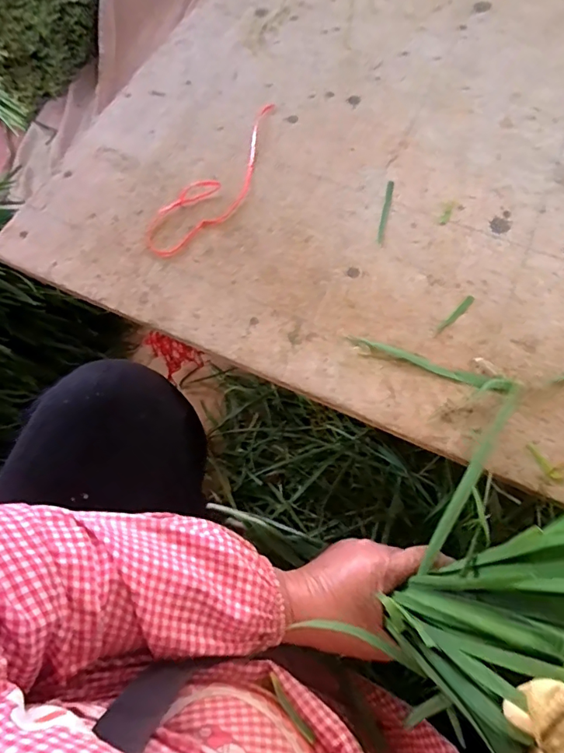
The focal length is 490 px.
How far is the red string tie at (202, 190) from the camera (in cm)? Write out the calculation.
Edges: (146, 234), (274, 108)
Physical span ~ 17.3 cm
Span in pixels = sqrt((274 - 146)**2 + (234 - 108)**2) = 180 px
Distance from the camera = focal length * physical span / span in pixels = 490 * 17.3 / 180 = 47.1 cm
